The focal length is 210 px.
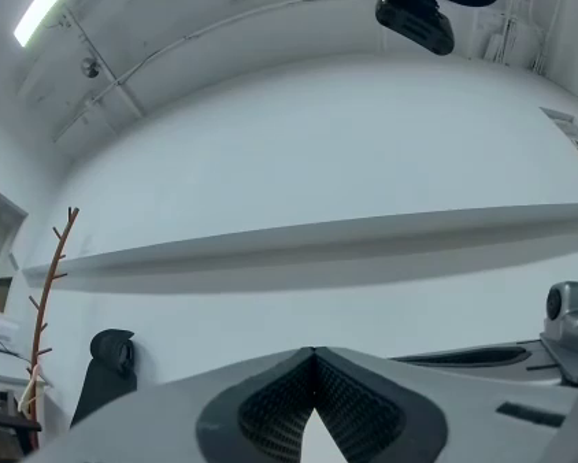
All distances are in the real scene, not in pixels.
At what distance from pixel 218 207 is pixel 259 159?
0.275 m

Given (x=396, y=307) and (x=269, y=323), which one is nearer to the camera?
(x=396, y=307)

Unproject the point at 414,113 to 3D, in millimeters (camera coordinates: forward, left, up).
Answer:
(829, -589, 589)

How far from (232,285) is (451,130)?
1.154 metres

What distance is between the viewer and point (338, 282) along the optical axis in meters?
0.681

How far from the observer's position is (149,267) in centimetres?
95.3

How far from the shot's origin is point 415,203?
0.578 metres

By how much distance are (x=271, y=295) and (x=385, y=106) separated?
1038mm

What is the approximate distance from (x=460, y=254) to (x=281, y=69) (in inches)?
71.93

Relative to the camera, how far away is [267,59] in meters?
1.539

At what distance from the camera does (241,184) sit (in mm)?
816

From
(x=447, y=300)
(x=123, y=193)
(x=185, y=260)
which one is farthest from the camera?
(x=123, y=193)

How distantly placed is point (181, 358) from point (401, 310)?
0.826 meters

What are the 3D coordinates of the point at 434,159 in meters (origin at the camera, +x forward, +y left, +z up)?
(0.653, -0.541, 0.283)

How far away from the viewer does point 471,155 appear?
0.625m

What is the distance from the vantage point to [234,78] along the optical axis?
5.383 ft

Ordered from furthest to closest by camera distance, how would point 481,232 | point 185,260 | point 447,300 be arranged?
point 185,260
point 481,232
point 447,300

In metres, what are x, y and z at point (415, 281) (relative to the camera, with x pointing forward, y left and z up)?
(0.609, -0.428, -0.166)

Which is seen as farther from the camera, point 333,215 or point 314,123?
point 314,123

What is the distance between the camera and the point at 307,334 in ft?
2.024

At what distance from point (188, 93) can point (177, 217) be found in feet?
5.559

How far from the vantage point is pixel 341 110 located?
3.108ft
